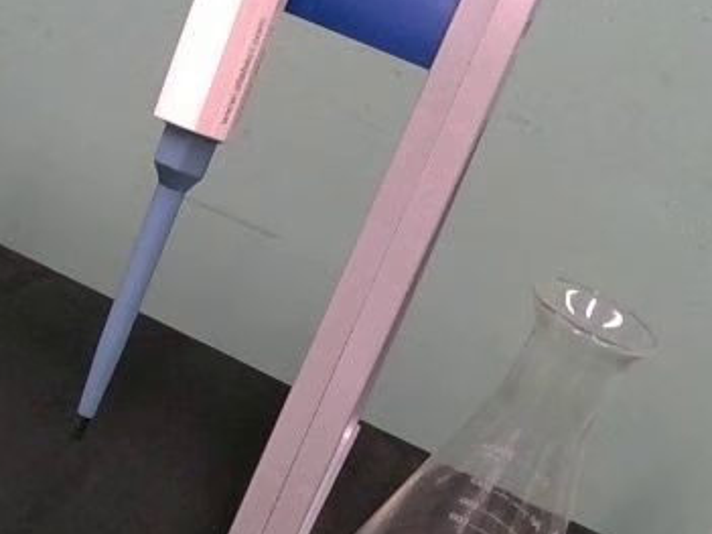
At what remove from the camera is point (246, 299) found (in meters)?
0.743

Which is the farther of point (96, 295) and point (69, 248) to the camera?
point (69, 248)

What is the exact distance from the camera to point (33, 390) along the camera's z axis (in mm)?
363

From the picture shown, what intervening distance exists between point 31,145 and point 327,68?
12.25 inches

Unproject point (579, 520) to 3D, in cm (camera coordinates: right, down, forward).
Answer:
(19.5, 22.3, 70.6)

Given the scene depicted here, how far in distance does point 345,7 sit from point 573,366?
0.440ft

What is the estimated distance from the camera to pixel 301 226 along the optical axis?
2.316 feet

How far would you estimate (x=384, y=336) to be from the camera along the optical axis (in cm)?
25.1

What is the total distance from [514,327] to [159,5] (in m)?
0.406

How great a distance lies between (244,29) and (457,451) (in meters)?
0.158

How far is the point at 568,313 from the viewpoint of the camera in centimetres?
27.1

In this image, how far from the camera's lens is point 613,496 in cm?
69.2

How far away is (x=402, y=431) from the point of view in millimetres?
721

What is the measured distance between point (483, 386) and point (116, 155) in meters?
0.394

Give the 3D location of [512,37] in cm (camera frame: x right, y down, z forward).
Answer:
(4.5, -6.7, 24.1)

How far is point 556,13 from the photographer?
59.6 centimetres

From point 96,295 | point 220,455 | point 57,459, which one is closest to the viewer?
point 57,459

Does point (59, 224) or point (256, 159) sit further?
point (59, 224)

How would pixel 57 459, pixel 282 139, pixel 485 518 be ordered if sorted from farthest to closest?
pixel 282 139 > pixel 57 459 > pixel 485 518

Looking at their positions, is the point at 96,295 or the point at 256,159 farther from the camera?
the point at 256,159

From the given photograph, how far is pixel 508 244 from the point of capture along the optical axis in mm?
653

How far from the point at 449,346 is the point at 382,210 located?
45.6 centimetres

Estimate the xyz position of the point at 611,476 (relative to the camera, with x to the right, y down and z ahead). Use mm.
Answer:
(216, 178, 687)
